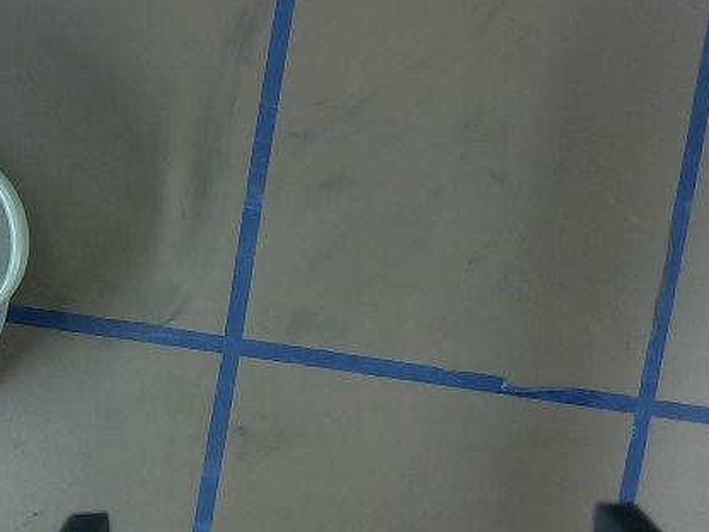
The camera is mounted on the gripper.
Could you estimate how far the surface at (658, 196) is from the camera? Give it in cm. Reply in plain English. Looking through the camera, the surface at (658, 196) is about 45.4 cm away.
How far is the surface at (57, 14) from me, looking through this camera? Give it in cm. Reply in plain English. From the look of it, the surface at (57, 14) is 40.1 cm from the camera.
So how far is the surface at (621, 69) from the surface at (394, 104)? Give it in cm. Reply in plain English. The Euclidean distance from the surface at (621, 69) to the surface at (394, 104) measures 12.7 cm.
